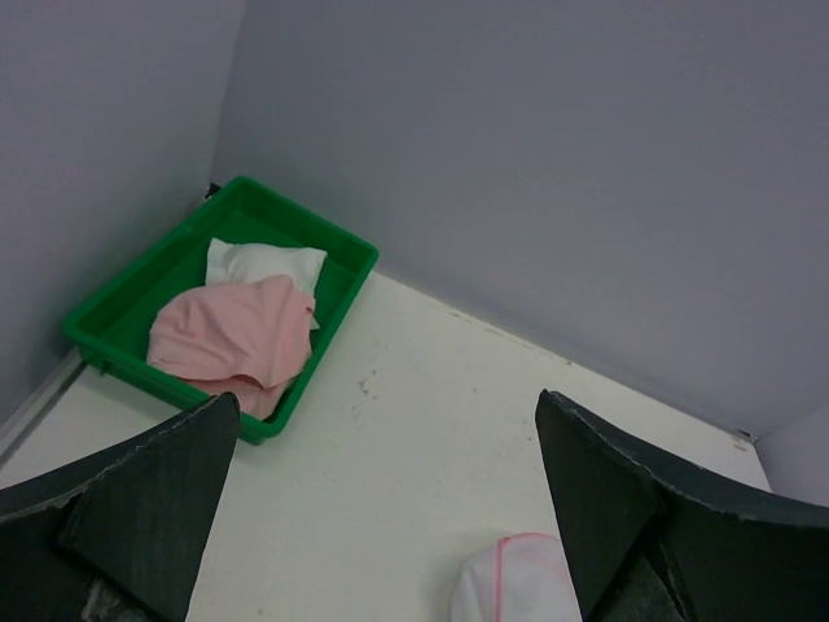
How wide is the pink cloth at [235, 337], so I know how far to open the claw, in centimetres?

Roughly 16.8 centimetres.

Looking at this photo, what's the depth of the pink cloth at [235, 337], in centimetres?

The pink cloth at [235, 337] sits about 56.1 centimetres away.

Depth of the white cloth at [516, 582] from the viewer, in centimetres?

I'd estimate 55.0 centimetres.

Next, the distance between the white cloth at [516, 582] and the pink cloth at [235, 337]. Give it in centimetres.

About 41.1 centimetres apart.

